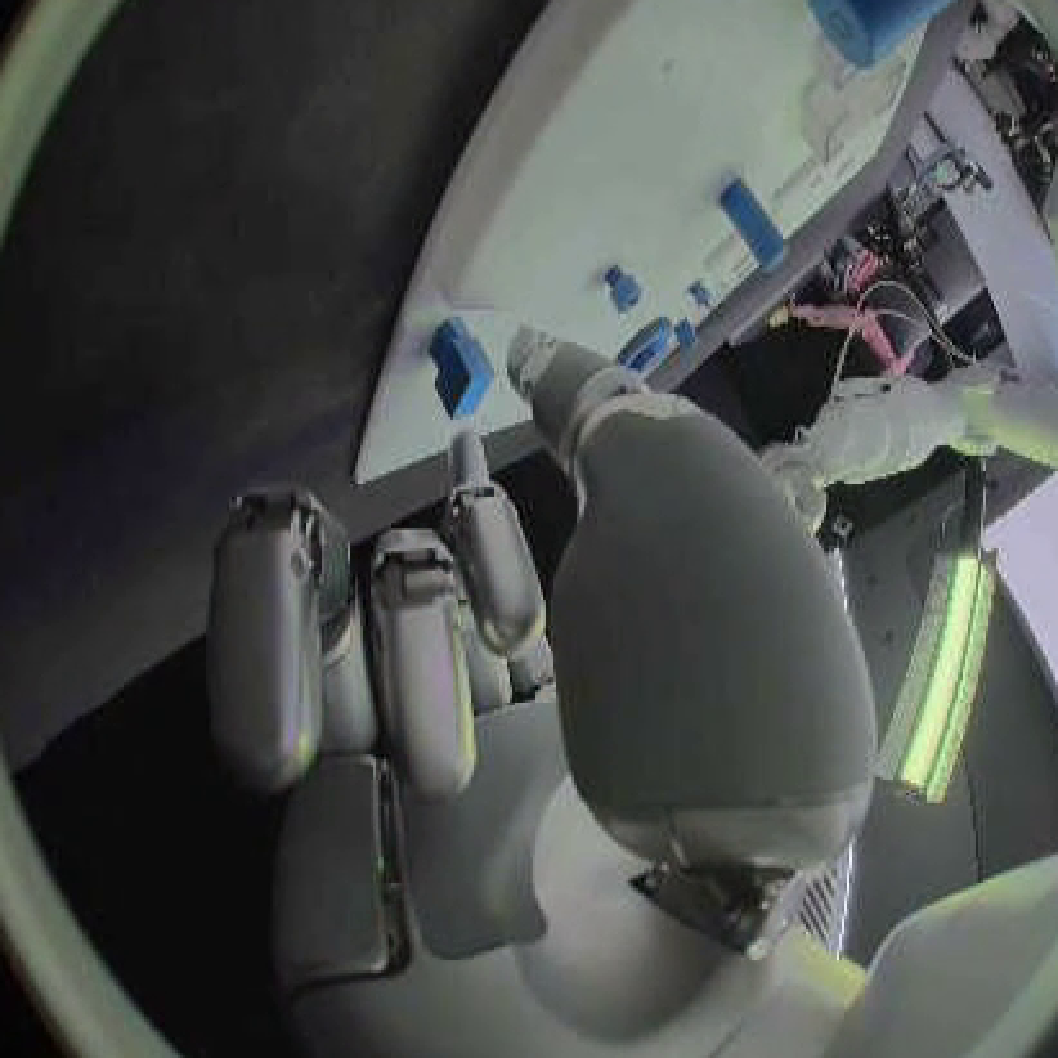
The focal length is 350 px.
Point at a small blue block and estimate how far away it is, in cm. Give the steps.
Position in the image: (462, 369)
Opposite edges: (439, 327), (478, 405)
Size in pixels = sqrt((478 - 439)**2 + (405 - 327)**2) = 87 px
Physical size ~ 2.9 cm
Distance from the camera = focal length * physical size / size in pixels = 350 * 2.9 / 87 = 11.7 cm
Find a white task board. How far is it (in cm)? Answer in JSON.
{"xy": [595, 129], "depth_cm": 7.3}
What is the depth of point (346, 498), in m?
0.18
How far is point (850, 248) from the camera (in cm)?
87.6
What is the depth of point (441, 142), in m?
0.07
